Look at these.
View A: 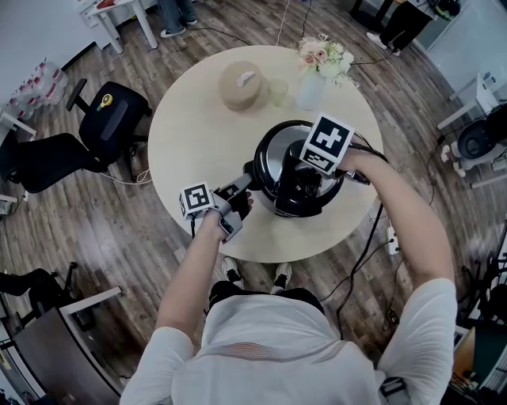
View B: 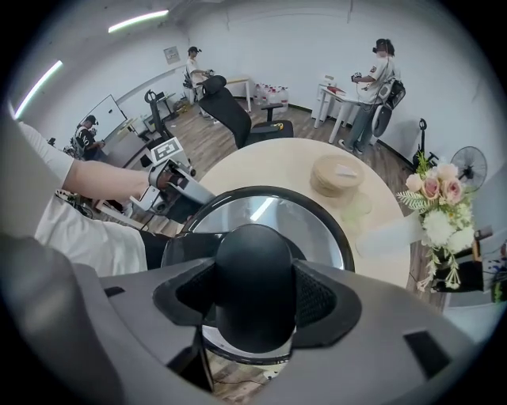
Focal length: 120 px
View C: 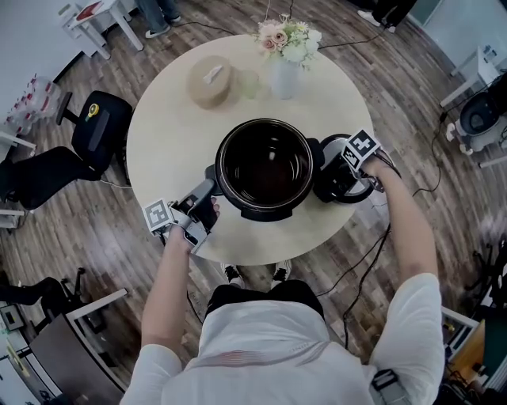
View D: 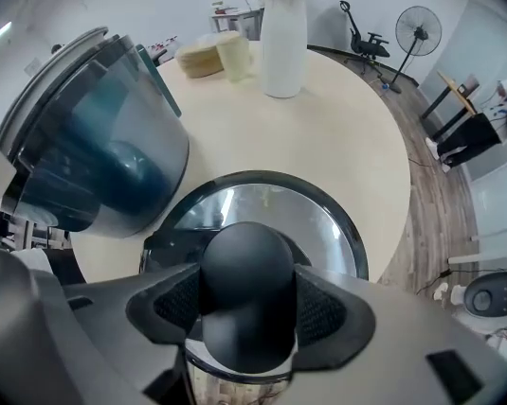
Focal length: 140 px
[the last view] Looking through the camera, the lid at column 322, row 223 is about 137 millimetres away.
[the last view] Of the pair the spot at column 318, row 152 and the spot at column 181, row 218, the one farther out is the spot at column 318, row 152.
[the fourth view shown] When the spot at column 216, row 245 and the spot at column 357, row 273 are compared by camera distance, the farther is the spot at column 357, row 273.
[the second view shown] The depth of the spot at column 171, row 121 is 2755 millimetres.
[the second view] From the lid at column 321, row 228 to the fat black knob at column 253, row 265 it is 91 millimetres.
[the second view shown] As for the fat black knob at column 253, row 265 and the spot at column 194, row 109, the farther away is the spot at column 194, row 109.
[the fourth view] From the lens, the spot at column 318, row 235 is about 134 millimetres away.
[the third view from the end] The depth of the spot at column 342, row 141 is 1691 millimetres.
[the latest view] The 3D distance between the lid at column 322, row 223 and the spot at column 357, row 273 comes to 69 millimetres.
